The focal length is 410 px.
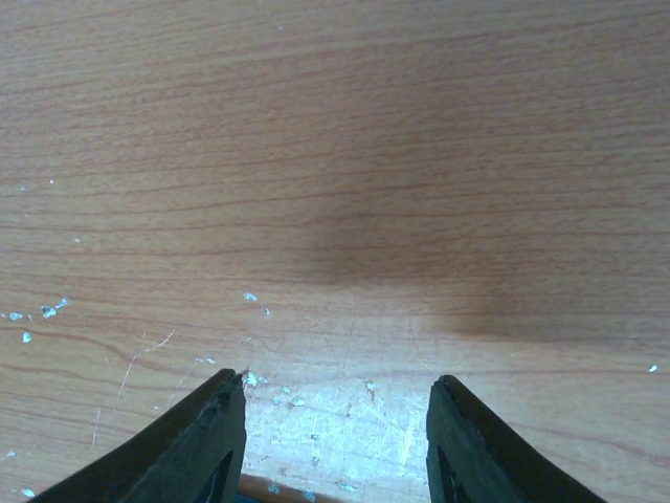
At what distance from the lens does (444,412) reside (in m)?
0.079

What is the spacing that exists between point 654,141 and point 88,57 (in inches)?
6.14

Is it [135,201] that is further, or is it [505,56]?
[135,201]

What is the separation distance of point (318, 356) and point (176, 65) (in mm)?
95

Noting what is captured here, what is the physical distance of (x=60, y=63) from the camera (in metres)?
0.127

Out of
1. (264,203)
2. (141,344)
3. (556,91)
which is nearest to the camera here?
(556,91)

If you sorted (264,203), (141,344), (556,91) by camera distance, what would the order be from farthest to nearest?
(141,344), (264,203), (556,91)

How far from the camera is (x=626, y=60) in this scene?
0.091 metres

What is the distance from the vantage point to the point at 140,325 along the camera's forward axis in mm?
139

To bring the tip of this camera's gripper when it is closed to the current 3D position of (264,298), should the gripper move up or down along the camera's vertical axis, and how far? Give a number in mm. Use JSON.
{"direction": "up", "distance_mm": 18}

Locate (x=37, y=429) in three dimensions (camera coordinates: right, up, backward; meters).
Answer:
(-0.118, -0.071, -0.161)

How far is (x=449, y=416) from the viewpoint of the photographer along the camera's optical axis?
76 millimetres

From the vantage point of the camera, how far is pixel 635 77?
0.298ft

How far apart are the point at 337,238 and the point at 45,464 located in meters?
0.156

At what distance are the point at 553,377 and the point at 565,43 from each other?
0.272 feet

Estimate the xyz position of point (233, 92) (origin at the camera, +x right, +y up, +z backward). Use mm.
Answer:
(-28, 44, -115)

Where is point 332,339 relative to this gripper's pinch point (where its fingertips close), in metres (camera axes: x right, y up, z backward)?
(-0.002, 0.006, -0.026)

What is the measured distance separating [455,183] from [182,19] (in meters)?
0.089

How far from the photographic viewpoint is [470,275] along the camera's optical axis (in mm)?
108

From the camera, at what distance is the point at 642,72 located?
0.297 ft

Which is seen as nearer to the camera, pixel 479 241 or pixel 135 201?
pixel 479 241

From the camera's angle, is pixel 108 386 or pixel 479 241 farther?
pixel 108 386

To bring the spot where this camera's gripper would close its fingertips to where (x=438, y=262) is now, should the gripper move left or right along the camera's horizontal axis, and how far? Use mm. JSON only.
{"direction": "right", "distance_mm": 26}

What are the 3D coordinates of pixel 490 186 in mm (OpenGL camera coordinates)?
(39, 16, -103)

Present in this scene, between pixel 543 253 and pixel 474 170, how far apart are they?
2.7 centimetres

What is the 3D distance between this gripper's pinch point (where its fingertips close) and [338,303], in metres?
0.029

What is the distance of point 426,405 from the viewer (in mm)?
118
